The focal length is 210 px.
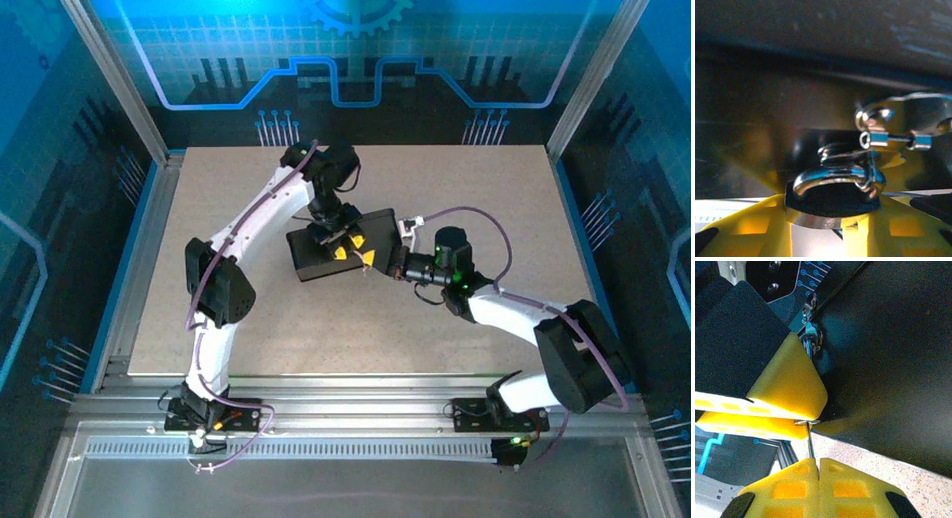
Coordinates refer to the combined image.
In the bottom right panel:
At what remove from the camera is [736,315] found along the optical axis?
0.081 meters

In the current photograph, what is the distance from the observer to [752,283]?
0.436 feet

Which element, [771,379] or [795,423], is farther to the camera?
[795,423]

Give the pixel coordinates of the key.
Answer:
[811, 445]

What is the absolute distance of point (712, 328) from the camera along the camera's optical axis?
7.6cm

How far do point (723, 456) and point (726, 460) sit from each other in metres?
0.019

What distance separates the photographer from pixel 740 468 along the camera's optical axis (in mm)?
732

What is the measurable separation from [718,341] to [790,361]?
2.8 centimetres

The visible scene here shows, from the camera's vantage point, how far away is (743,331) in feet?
0.263

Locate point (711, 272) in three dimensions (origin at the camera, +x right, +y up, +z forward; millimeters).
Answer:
(-48, 50, 88)

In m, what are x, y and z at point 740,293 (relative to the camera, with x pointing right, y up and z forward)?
(-0.034, 0.040, 0.085)

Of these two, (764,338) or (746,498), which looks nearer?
(746,498)

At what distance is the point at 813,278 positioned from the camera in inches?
27.38

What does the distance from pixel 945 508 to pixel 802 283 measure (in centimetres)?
69.5

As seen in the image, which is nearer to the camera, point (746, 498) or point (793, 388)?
point (746, 498)

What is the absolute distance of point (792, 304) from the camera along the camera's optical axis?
2.260 ft

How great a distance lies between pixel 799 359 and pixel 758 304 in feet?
0.092

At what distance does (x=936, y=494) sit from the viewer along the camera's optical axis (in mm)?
221
